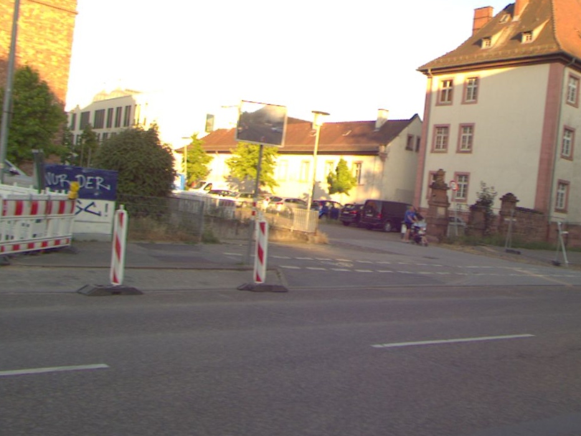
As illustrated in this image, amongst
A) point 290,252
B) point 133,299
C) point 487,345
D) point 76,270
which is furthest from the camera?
point 290,252

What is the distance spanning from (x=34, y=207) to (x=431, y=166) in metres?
36.4

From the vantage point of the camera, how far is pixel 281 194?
59699mm

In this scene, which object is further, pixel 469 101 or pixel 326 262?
pixel 469 101

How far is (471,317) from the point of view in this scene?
9822 millimetres

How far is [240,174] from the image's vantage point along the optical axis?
53.9 meters

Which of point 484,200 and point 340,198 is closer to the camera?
point 484,200

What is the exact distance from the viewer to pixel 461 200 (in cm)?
4179

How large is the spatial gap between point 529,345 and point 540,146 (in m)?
32.5

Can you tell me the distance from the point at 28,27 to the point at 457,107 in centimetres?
3238

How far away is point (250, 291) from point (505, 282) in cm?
835

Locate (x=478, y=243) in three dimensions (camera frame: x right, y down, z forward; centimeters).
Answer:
(947, 123, 3016)

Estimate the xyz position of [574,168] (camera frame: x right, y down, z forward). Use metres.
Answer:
(18.51, -3.11, 38.51)

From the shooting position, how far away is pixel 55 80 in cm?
4926

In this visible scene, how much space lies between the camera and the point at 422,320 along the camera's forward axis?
9157 mm

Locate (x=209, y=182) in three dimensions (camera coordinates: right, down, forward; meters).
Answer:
(-7.77, -3.36, 60.95)

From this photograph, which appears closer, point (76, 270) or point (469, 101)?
point (76, 270)

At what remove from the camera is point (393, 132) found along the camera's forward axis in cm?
5035

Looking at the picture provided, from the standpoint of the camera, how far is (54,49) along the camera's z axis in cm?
4902

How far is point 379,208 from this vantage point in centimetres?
3905

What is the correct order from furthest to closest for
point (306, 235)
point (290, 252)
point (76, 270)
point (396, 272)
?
point (306, 235) > point (290, 252) > point (396, 272) > point (76, 270)

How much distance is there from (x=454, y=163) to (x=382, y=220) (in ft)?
25.9

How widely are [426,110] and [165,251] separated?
3424cm
